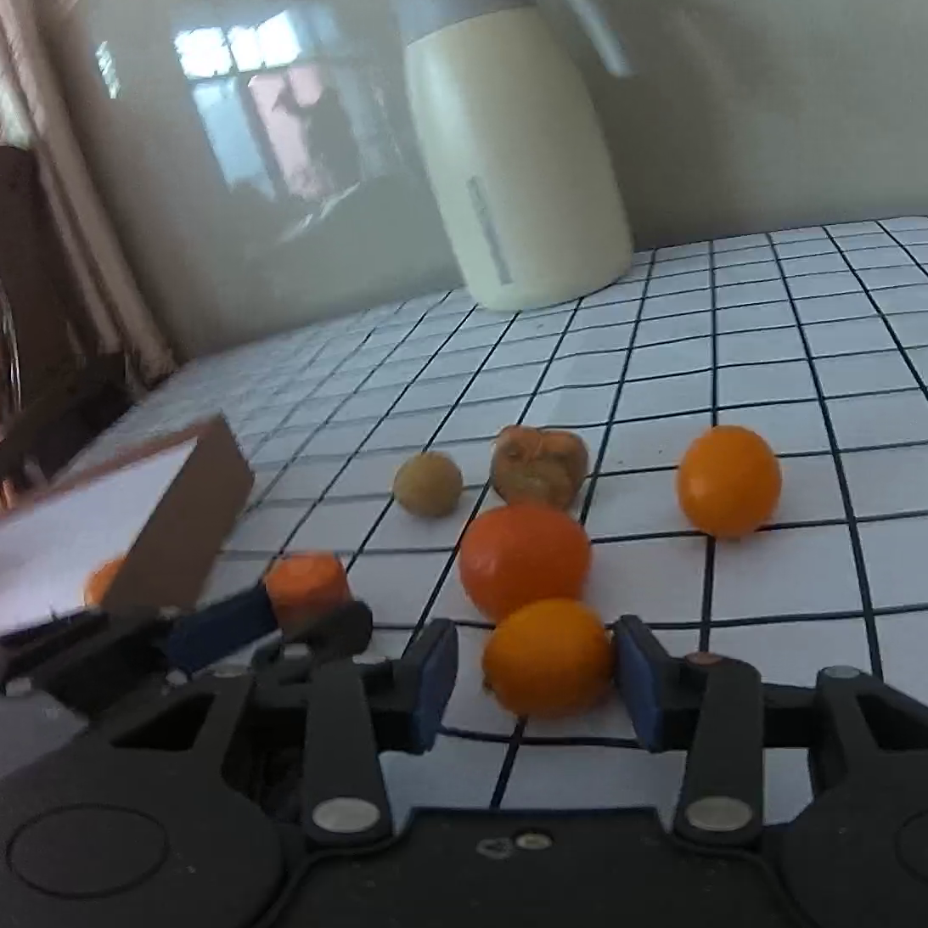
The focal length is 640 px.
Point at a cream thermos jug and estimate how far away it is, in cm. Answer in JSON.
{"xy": [505, 120], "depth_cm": 37.1}
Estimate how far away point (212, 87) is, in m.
0.52
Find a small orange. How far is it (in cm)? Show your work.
Position in the image: (524, 553)
Edge pixels: (460, 576), (587, 537)
Span in pixels = √((587 - 460)² + (576 - 537)²) = 133 px
Physical span ≈ 3.9 cm
Distance from the camera = focal length × physical span / span in pixels = 640 × 3.9 / 133 = 18.8 cm
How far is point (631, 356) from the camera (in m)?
0.34
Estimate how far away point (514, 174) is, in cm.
38.9
